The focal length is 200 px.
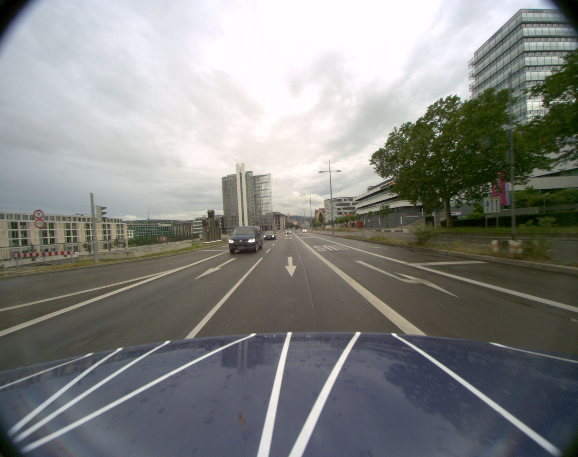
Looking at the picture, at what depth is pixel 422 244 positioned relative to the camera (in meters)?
12.4

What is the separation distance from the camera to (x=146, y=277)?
26.4 ft

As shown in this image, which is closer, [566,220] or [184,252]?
[184,252]

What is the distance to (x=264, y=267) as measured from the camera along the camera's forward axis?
9.16m

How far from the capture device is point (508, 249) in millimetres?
7474

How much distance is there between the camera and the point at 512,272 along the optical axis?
6.93m

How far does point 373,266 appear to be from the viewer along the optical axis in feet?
31.3

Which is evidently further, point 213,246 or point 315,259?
point 213,246

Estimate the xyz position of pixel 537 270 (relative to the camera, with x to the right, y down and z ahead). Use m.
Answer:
(7.85, 1.26, 6.43)

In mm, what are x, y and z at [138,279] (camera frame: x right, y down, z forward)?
(-5785, 1832, 7730)

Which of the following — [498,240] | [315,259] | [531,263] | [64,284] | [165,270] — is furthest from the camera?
[498,240]

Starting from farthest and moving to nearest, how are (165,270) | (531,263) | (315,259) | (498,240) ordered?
(498,240)
(315,259)
(165,270)
(531,263)

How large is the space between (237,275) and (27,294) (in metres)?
6.24

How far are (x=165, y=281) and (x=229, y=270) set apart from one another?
232 cm

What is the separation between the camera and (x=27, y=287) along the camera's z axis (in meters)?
7.45

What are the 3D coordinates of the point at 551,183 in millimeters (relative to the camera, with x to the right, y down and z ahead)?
(51523, -9338, 40006)

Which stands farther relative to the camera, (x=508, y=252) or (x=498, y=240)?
(x=498, y=240)

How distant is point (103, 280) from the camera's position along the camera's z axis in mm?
7646

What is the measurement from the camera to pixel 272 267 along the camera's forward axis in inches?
363

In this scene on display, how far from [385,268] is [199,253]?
43.5 ft

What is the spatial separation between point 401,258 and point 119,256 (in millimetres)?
16895

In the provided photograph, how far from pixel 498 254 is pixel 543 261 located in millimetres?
1049

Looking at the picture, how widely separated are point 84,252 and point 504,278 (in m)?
28.5
